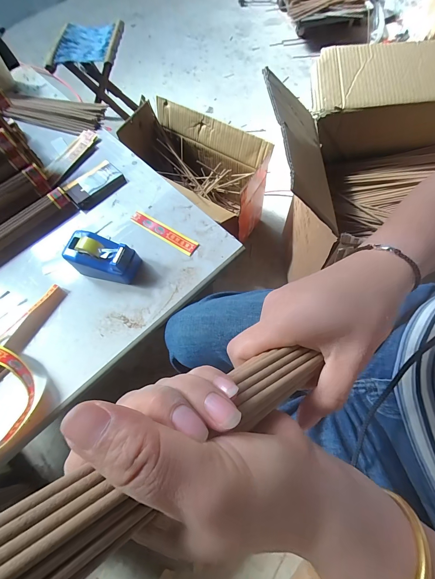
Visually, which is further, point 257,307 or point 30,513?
point 257,307

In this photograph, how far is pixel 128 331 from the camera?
1.285 ft

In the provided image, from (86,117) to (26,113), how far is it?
150mm

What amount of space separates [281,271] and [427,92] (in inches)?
20.94

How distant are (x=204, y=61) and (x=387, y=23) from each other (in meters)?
0.923

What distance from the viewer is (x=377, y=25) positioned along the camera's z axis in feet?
4.276

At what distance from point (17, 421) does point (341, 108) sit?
2.573ft

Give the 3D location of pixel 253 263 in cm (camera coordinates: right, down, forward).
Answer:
(12.0, -8.9, 88.7)

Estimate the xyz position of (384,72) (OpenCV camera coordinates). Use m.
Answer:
(0.352, -0.457, 0.557)

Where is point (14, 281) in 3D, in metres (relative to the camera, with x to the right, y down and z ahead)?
(-0.333, -0.013, 0.433)

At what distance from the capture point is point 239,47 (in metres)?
1.377

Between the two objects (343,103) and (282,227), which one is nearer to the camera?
(343,103)

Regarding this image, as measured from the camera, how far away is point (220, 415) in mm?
109

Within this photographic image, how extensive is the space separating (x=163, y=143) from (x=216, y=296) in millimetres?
650

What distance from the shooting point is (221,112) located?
1207 mm

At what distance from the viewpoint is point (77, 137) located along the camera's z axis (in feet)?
1.794

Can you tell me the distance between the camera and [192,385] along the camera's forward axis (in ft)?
0.391

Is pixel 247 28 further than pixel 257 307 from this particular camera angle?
Yes

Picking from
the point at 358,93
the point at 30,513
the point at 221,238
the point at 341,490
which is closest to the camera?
the point at 30,513

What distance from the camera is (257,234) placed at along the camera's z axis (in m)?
0.935

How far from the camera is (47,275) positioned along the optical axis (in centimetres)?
43.5

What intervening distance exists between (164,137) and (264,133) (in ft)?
1.682

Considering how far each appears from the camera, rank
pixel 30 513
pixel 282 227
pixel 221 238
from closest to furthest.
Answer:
pixel 30 513
pixel 221 238
pixel 282 227
